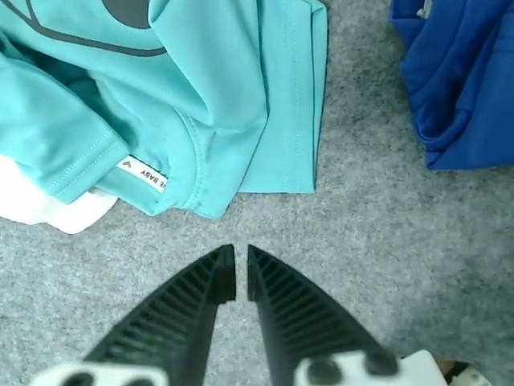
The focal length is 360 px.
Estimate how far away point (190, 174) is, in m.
0.227
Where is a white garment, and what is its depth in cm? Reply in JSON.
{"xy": [24, 204], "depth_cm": 22.3}
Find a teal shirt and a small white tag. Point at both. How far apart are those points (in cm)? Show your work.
Teal shirt: at (201, 88), depth ≈ 19.2 cm
Small white tag: at (129, 164), depth ≈ 23.5 cm
Offset in the image plane ≈ 6.4 cm
Depth offset = 23.5 - 19.2 = 4.3 cm
Distance = sqrt(offset in the image plane^2 + depth offset^2) = sqrt(6.4^2 + 4.3^2) = 7.7 cm
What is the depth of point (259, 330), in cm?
25.8
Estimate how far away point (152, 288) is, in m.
0.263
